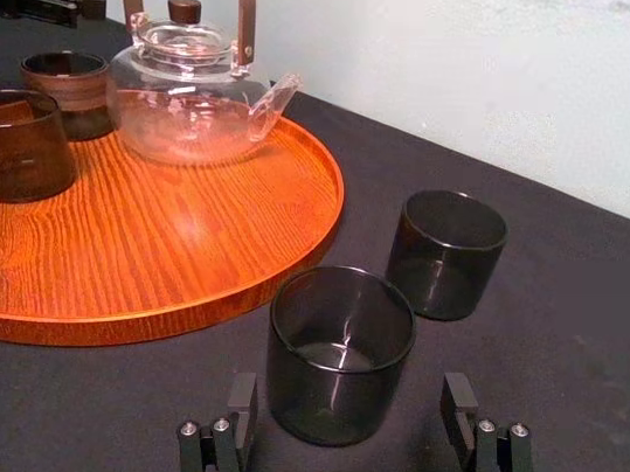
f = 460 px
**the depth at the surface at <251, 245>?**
roughly 12.6 inches

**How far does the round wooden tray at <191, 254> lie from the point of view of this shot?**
roughly 12.1 inches

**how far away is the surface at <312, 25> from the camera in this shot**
roughly 21.9 inches

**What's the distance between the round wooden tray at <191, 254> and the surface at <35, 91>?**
roughly 7.0 inches

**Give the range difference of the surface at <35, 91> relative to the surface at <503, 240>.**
roughly 3.6 inches

